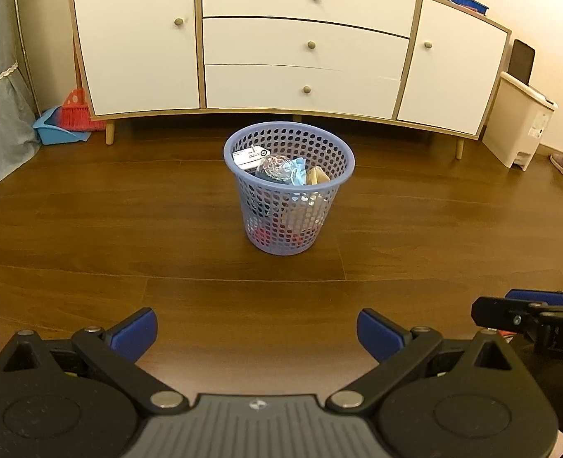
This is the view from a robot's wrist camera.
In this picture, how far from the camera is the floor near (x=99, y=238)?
I'd say 627 millimetres.
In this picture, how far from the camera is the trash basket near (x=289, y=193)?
I'd say 495 millimetres.
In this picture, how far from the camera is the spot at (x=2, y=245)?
I'd say 568 millimetres.
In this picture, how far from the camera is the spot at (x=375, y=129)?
I'd say 1129 millimetres.
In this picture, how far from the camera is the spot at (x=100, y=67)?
I'd say 713 millimetres.
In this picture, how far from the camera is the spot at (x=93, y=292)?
I'd say 522 millimetres.
